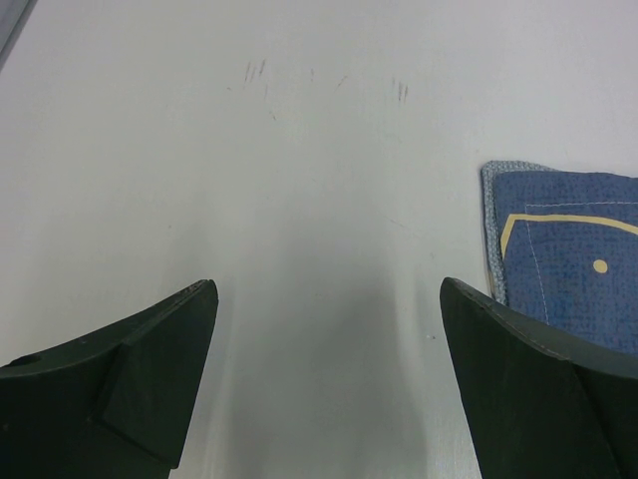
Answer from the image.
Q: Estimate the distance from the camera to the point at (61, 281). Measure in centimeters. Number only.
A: 19.0
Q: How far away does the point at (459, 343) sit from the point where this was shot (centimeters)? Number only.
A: 12.8
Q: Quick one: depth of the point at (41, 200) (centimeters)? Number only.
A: 20.8
